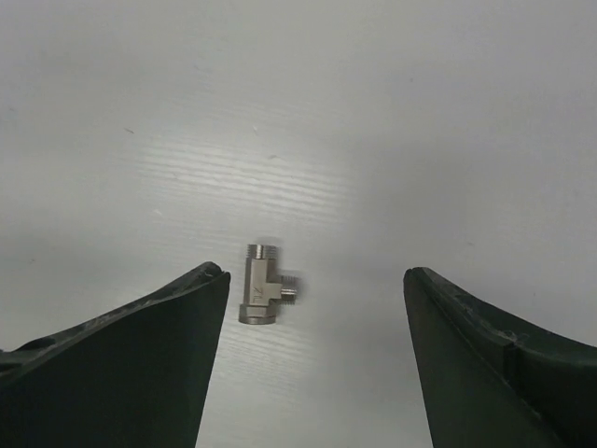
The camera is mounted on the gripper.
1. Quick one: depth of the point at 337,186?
About 29.3 cm
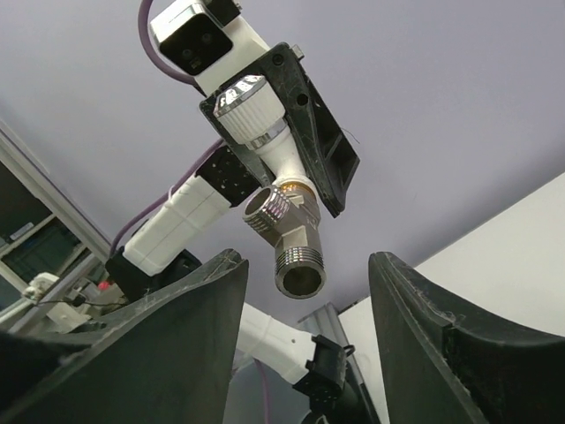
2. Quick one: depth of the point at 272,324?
About 56.7 cm
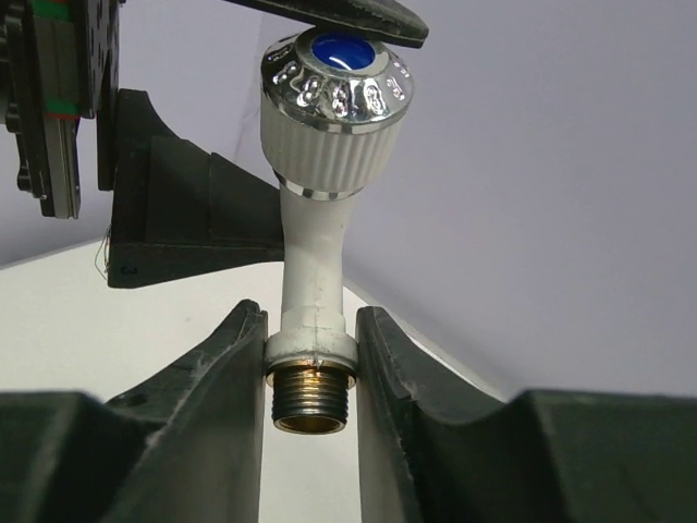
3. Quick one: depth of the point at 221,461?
About 8.2 cm
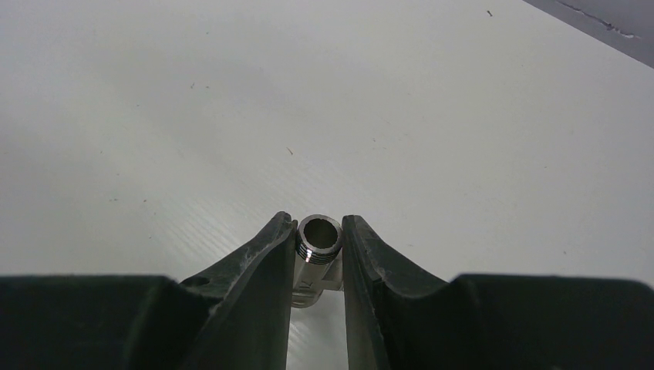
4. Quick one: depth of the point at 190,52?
About 29.0 cm
